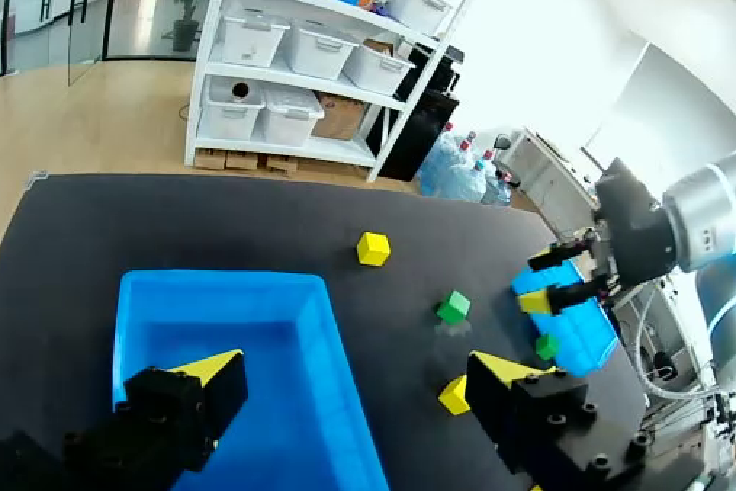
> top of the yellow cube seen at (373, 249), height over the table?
0.028 m
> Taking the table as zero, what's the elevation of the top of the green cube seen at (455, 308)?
0.028 m
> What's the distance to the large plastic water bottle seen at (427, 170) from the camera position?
2.011 m
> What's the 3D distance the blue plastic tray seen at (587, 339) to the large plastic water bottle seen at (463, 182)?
1.390 m
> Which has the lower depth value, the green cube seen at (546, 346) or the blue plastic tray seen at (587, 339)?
the green cube
